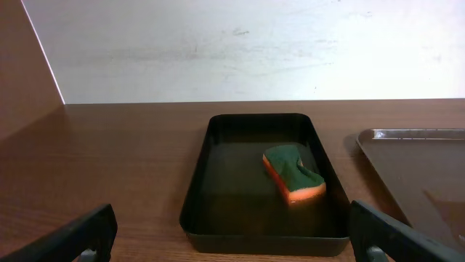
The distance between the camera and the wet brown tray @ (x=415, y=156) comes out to three hundred eighty-six millimetres.
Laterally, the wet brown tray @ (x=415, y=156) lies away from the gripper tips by three hundred three millimetres to the right.
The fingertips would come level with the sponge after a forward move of one hundred seventy-five millimetres.
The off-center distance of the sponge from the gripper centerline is eighty-nine millimetres to the right.
